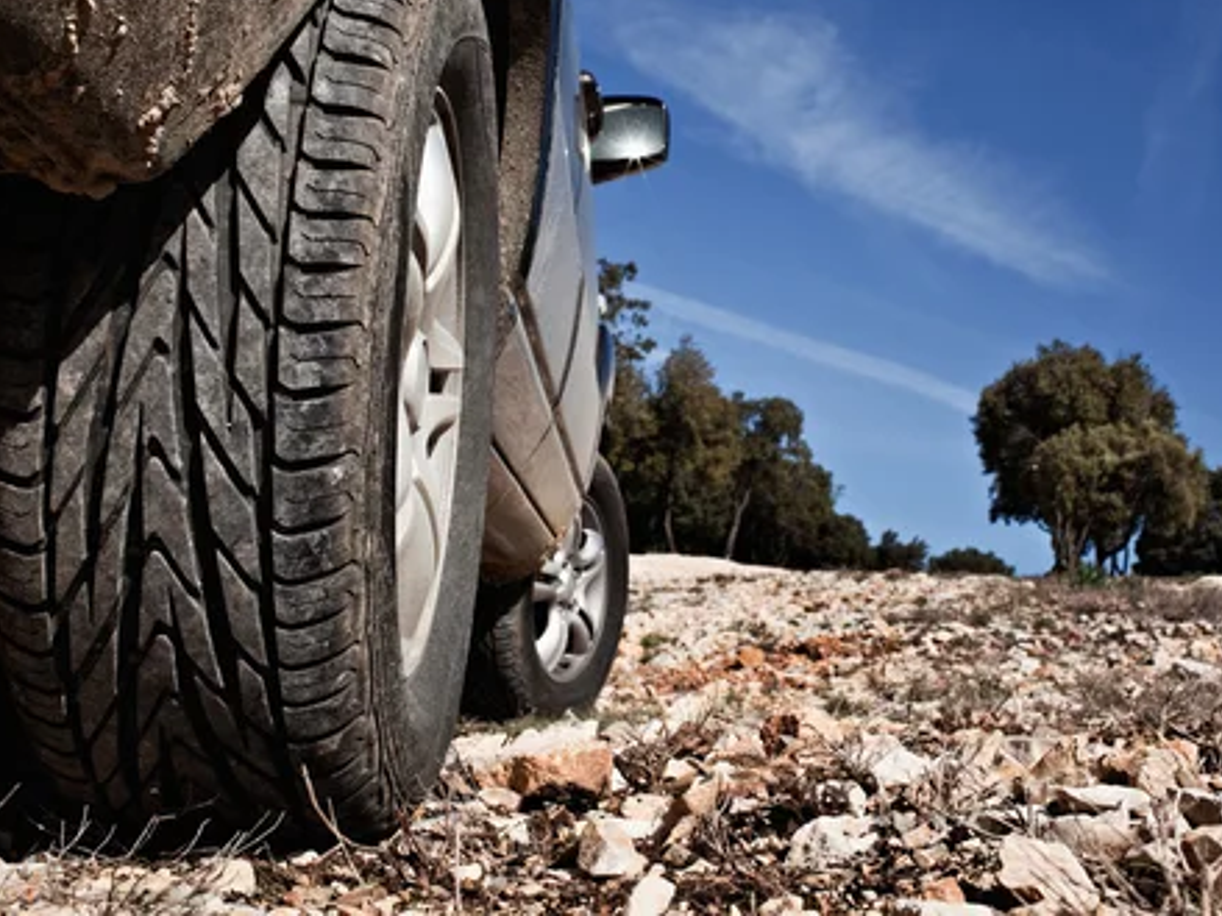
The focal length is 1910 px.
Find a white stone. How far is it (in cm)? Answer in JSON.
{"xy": [1103, 800], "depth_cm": 150.7}
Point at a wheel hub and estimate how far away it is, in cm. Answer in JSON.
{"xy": [430, 388], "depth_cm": 178.1}
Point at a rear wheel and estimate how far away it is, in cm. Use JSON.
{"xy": [263, 432], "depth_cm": 134.3}
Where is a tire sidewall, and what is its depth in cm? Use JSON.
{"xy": [446, 647], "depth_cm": 171.1}
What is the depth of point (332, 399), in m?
1.35
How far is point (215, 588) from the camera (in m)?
1.36
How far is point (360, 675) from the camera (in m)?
1.41
